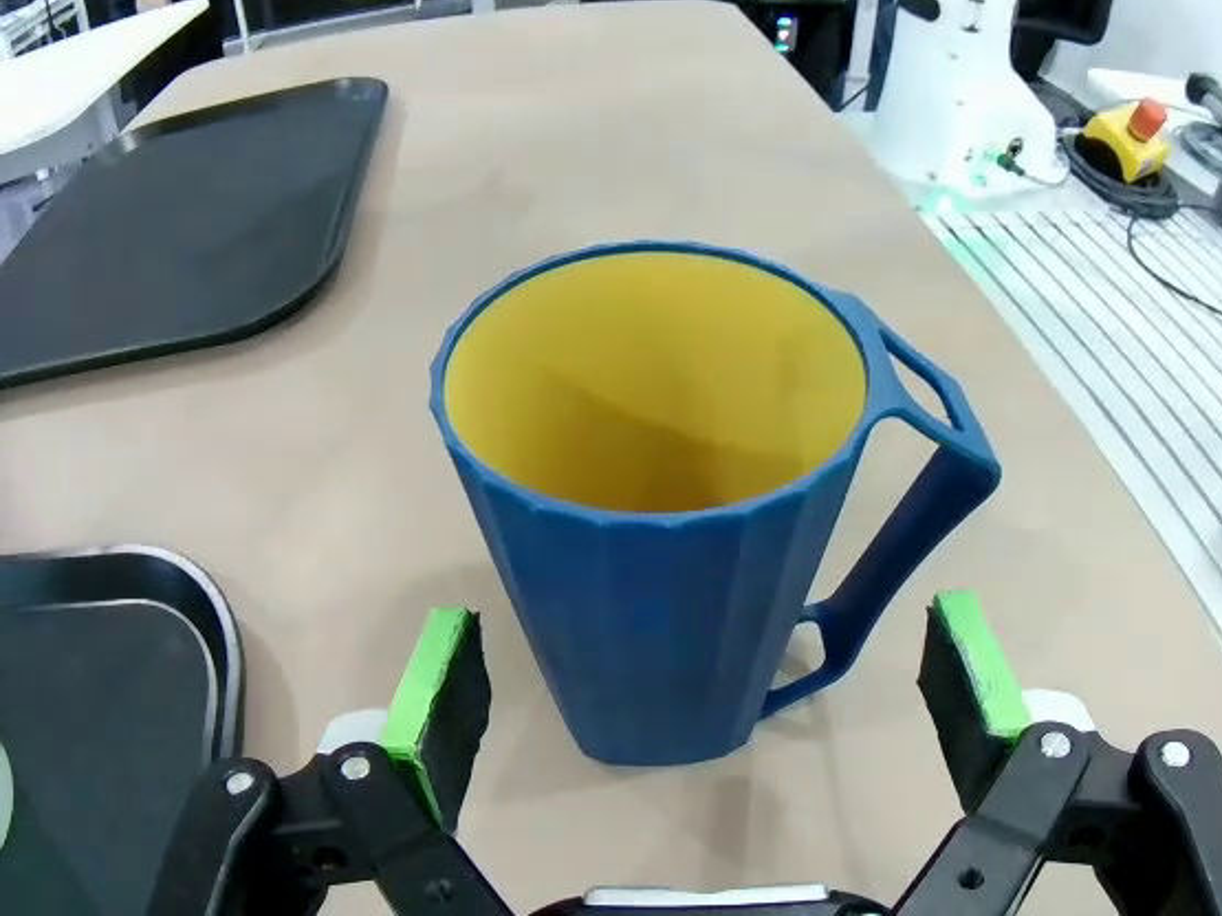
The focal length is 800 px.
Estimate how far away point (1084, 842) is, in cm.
8.9
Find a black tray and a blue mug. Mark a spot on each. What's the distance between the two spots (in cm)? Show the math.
Black tray: at (119, 639), depth ≈ 20.6 cm
Blue mug: at (657, 410), depth ≈ 18.8 cm
Gap in the image plane ≈ 19.8 cm
Depth gap = 20.6 - 18.8 = 1.8 cm
Distance = √(gap in the image plane² + depth gap²) = √(19.8² + 1.8²) = 19.9 cm
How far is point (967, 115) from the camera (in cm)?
67.9
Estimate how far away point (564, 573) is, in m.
0.128
